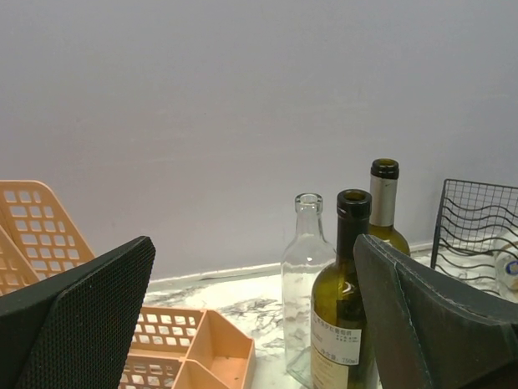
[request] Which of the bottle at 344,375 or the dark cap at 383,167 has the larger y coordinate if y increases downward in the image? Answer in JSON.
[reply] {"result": "the bottle"}
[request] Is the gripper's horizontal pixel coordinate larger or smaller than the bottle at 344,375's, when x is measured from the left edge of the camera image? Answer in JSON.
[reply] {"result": "smaller"}
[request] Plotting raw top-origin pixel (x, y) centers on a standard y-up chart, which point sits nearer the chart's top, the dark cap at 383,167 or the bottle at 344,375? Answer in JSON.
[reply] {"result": "the bottle"}
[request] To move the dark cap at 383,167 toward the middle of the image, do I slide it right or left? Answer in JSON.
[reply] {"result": "left"}
